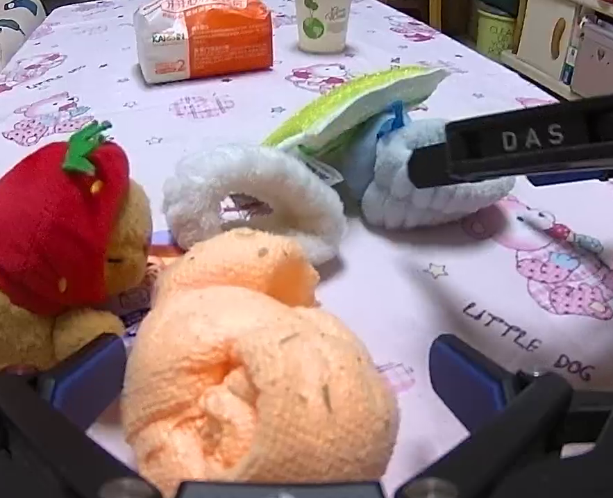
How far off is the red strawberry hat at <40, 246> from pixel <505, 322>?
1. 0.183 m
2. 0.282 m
1. 0.183 m

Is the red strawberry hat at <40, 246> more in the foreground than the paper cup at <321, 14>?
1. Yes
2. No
1. Yes

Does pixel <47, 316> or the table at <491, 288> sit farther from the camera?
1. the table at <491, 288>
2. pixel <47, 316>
1. the table at <491, 288>

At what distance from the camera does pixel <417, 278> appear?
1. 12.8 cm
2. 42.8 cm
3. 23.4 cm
3. 23.4 cm

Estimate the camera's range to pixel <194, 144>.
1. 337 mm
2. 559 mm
1. 337 mm

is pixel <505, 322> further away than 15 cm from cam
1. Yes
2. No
1. Yes

